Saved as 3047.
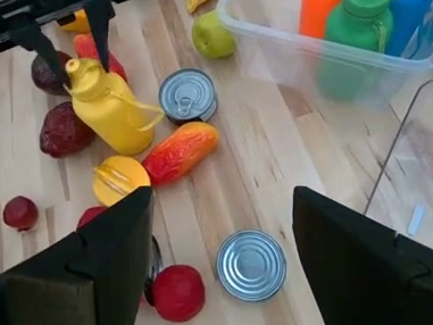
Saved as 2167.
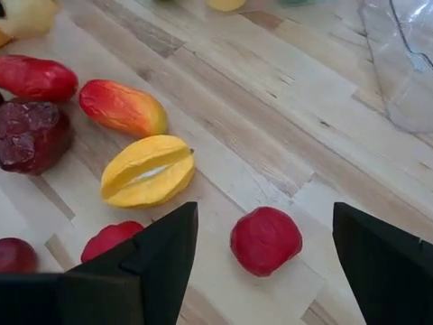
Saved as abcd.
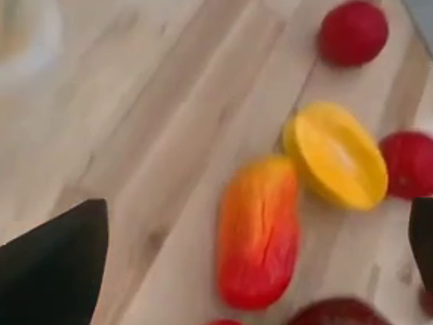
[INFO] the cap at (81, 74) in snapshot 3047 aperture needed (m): 0.034
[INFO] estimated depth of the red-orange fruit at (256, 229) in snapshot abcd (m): 0.337
